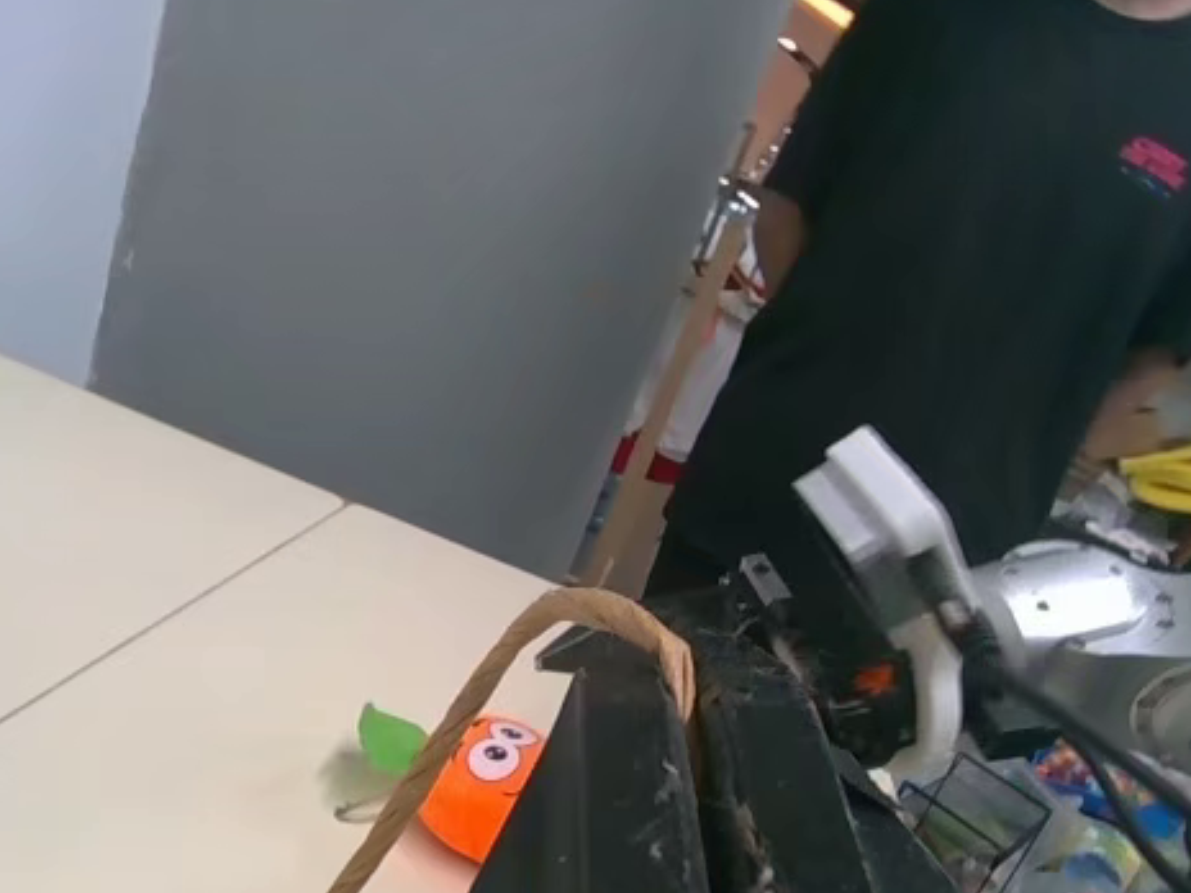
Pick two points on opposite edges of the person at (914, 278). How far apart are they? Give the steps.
True size ≈ 41.4 cm
Edges: (759, 232), (1189, 359)
Size in the image = sqrt((1189 - 759)^2 + (359 - 232)^2) = 448 px
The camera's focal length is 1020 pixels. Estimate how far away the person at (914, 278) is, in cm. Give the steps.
Depth = focal length * true size / size in the image = 1020 * 41.4 / 448 = 94.3 cm
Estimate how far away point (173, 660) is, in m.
0.44
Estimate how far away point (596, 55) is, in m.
0.90
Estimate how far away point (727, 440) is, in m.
0.93
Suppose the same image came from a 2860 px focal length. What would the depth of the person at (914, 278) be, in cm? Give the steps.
Depth = focal length * true size / size in the image = 2860 * 41.4 / 448 = 264.3 cm
